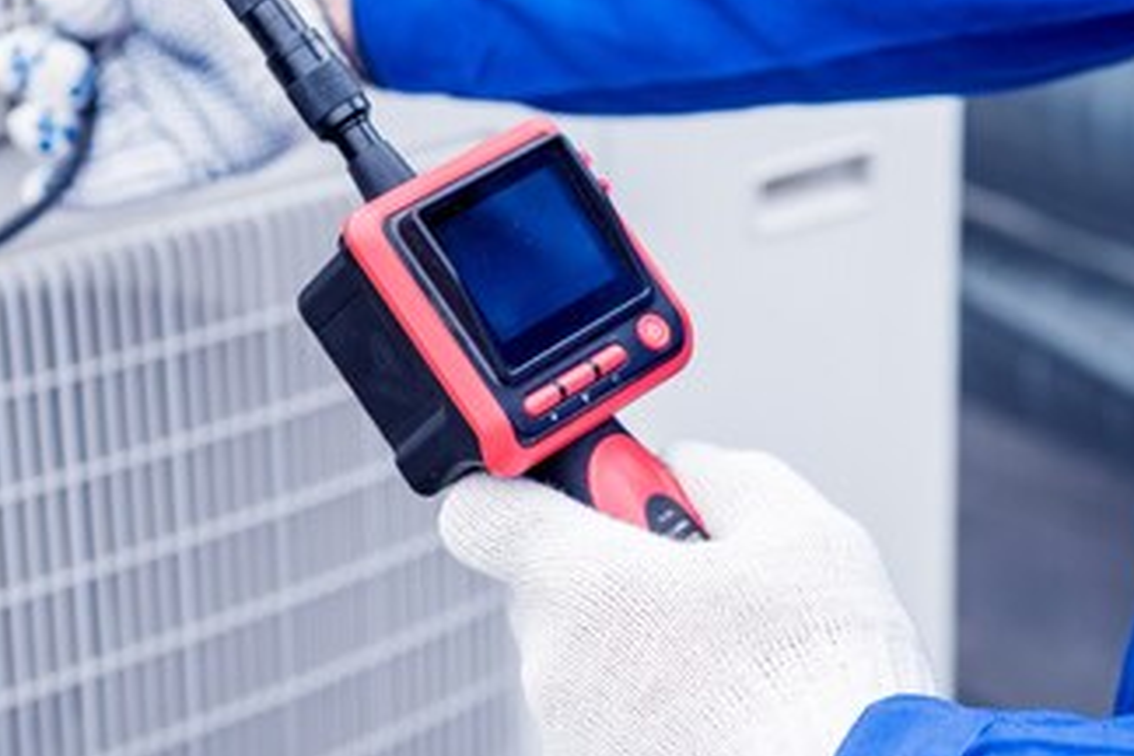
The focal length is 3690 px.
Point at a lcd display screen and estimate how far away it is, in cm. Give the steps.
Position in the image: (533, 257)
Edge pixels: (477, 183), (582, 323)
Span in pixels = sqrt((582 - 477)^2 + (323 - 183)^2) = 175 px
Physical span: about 5.2 cm
Depth = focal length * physical span / span in pixels = 3690 * 5.2 / 175 = 109.6 cm
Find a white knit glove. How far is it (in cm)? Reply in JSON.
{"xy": [152, 61], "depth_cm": 123.9}
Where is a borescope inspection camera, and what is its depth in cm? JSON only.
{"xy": [411, 271], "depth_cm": 106.9}
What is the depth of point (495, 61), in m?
1.259
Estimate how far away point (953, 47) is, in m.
1.253
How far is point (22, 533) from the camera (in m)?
1.258
